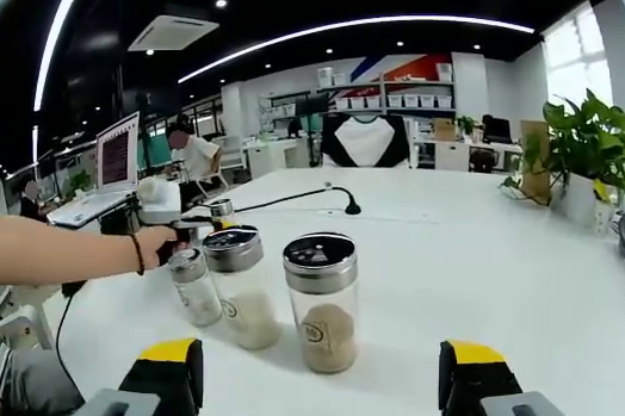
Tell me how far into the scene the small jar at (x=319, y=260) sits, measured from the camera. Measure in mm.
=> 164 millimetres, roughly.
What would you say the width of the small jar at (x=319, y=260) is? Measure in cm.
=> Something like 4.8 centimetres.
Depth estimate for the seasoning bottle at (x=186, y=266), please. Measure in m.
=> The seasoning bottle at (x=186, y=266) sits about 0.240 metres away.
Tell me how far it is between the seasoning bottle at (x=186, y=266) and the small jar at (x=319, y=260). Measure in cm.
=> Best guess: 16.2 centimetres.
